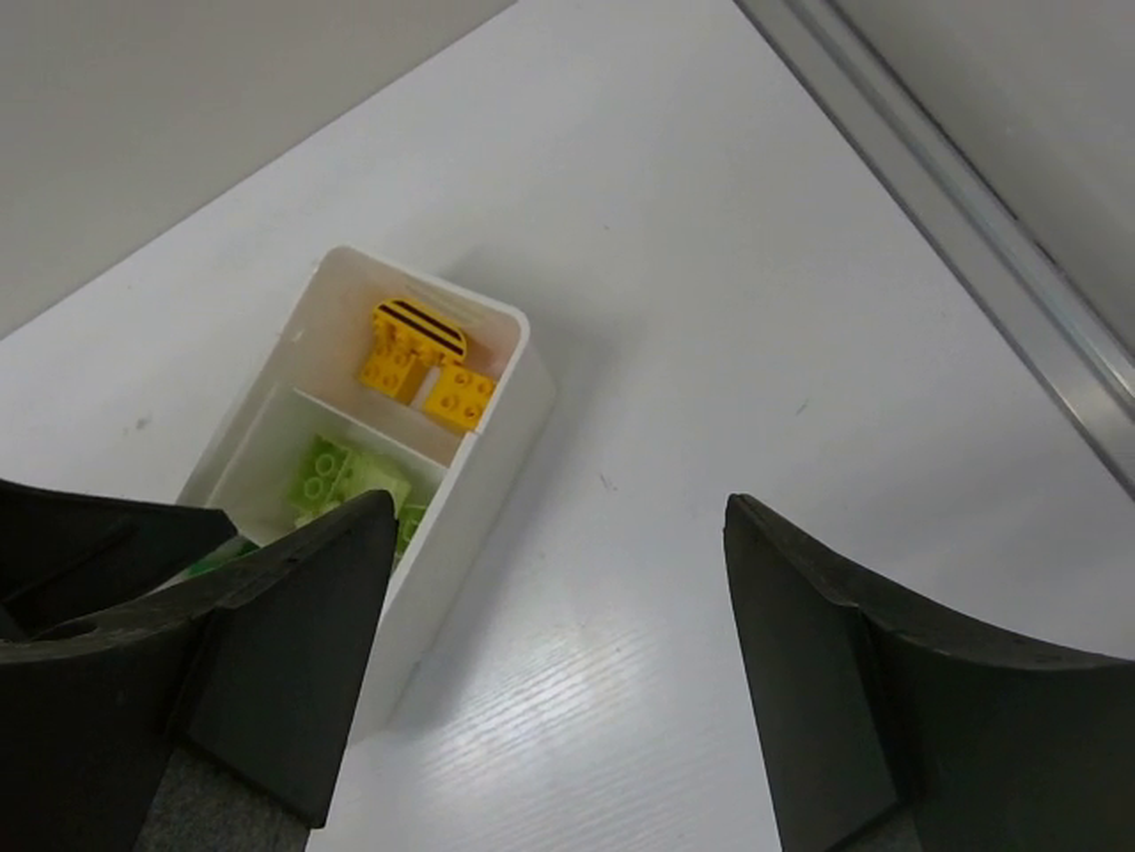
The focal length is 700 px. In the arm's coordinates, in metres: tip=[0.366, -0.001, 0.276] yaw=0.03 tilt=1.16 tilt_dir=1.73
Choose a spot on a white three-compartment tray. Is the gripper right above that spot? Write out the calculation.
White three-compartment tray: at (305, 394)
Going straight down, the gripper lands at: (702, 574)
Gap right in the image ≈ -0.216 m
Gap up in the image ≈ 0.100 m
Image right, in the arm's axes = (cos(yaw), sin(yaw)) = (cos(0.03), sin(0.03)) = (1.000, 0.030)
Image up, in the arm's axes = (-sin(yaw), cos(yaw)) = (-0.030, 1.000)
Move = gap right × image right + gap up × image up = -0.216 × (1.000, 0.030) + 0.100 × (-0.030, 1.000) = (-0.219, 0.094) m
New position = tip + move = (0.366, -0.001) + (-0.219, 0.094) = (0.147, 0.093) m
Length of the move = √((-0.219)² + 0.094²) = 0.238 m
Lined up (within 0.02 m)? 0.238 ≥ 0.02, so no
